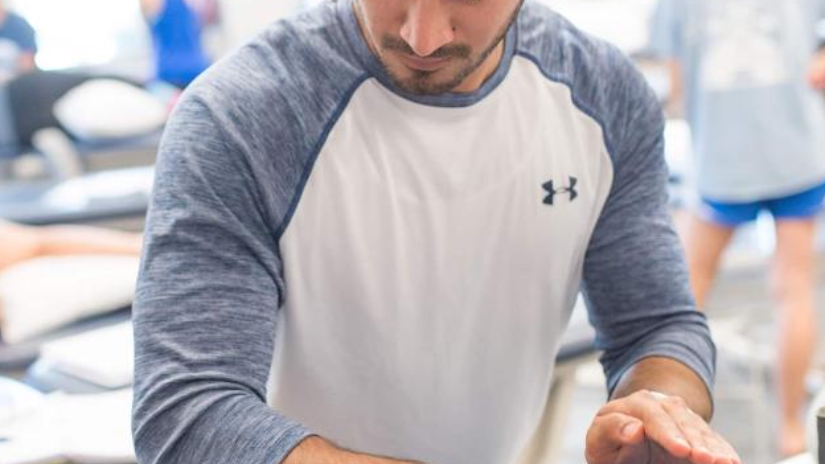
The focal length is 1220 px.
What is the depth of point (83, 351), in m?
1.95
